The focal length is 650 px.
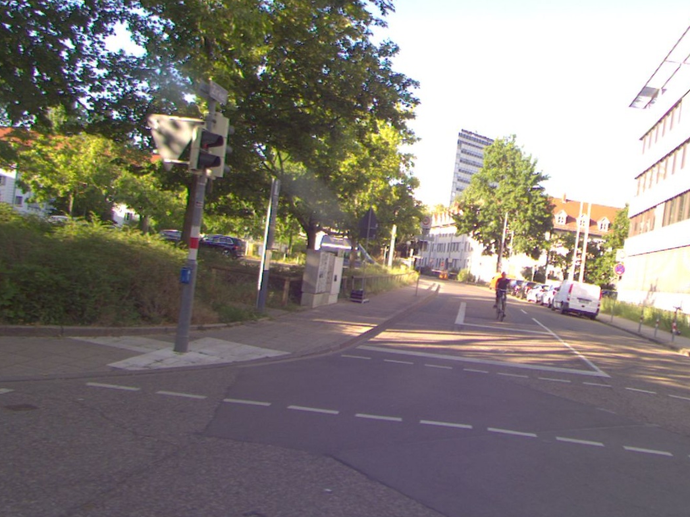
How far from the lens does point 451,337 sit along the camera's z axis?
50.8 ft

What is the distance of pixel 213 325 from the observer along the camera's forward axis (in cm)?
1176

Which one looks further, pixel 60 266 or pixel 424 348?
pixel 424 348

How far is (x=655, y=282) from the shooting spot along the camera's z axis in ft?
153

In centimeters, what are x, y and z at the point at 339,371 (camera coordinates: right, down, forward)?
(-6, 152, 919)

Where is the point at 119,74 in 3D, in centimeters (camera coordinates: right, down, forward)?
(-586, -470, 1876)

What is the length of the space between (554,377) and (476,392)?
8.90 ft

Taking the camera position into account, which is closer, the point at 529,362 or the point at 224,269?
the point at 529,362

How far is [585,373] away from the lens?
11186mm

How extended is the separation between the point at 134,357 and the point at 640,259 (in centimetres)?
5224

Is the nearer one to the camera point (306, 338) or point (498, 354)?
point (306, 338)

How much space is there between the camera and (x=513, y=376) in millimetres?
10159

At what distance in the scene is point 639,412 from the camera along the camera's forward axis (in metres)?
7.97

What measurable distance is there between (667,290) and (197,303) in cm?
4019

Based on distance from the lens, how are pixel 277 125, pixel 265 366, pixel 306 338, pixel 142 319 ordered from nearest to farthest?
1. pixel 265 366
2. pixel 142 319
3. pixel 306 338
4. pixel 277 125

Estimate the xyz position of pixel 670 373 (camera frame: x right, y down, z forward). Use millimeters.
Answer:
(7153, 2437, 13306)

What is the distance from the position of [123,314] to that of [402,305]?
15.1 meters

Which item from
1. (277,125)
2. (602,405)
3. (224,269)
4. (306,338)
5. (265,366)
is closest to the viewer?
(602,405)

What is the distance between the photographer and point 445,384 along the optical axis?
879 cm

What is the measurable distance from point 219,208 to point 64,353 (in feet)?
33.7

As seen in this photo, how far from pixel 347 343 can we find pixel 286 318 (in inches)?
123

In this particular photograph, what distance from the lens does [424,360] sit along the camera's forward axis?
36.5 ft

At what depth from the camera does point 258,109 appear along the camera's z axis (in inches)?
745
